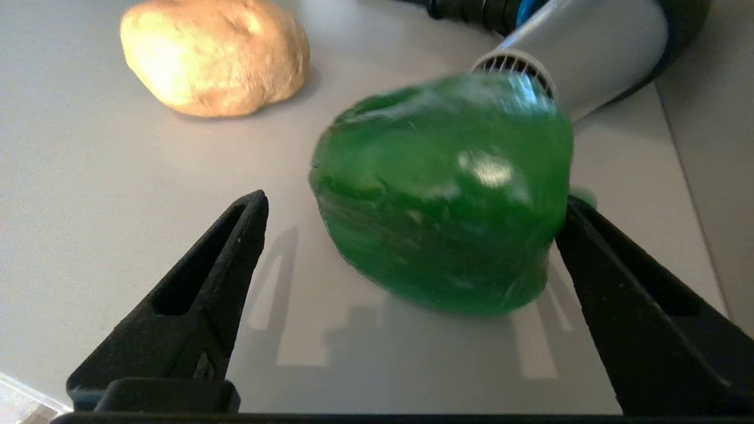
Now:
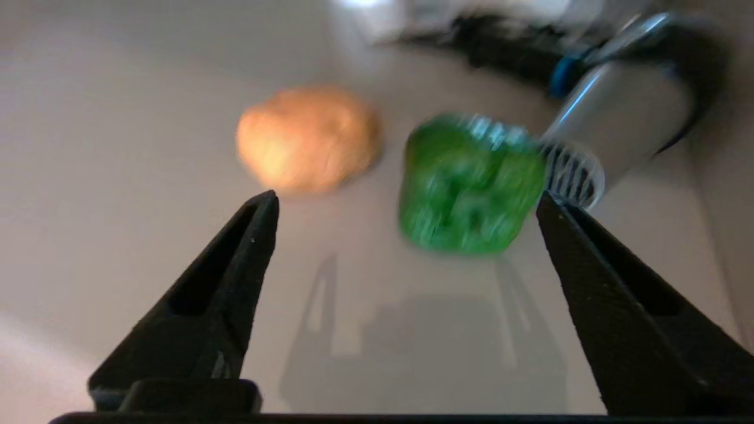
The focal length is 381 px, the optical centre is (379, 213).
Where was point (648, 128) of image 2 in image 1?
[616, 56]
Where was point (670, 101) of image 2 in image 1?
[640, 29]
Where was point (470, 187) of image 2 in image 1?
moved
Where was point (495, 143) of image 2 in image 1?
moved
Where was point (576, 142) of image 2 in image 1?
[531, 60]
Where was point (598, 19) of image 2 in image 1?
out of view
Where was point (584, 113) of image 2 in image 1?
[542, 34]
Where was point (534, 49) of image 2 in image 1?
out of view
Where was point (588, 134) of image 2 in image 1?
[546, 53]
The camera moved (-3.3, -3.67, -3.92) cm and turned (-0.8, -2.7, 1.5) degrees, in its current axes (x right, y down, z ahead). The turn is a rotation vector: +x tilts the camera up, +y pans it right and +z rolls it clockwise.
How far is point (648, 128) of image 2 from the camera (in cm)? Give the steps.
In image 1: (616, 56)
Lens distortion: small
Without the rotation = (616, 56) rotated by (0.8, 2.7, -1.5) degrees = (639, 38)
Disparity in y = 38 - 128 = -90 px
Pixels from centre = 38 - 213 = -175 px
Depth = (focal length · move down - pixels from centre · move ahead) / disparity = (381 · (-3.67) - (-175) · (-3.92)) / (-90) = (-1398.27 - 686) / (-90) = -2084.27 / (-90) = 23.2 cm
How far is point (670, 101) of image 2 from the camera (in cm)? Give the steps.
In image 1: (640, 29)
Lens distortion: small
Without the rotation = (640, 29) rotated by (0.8, 2.7, -1.5) degrees = (664, 9)
Disparity in y = 9 - 101 = -92 px
Pixels from centre = 9 - 213 = -204 px
Depth = (focal length · move down - pixels from centre · move ahead) / disparity = (381 · (-3.67) - (-204) · (-3.92)) / (-92) = (-1398.27 - 799.68) / (-92) = -2197.95 / (-92) = 23.9 cm
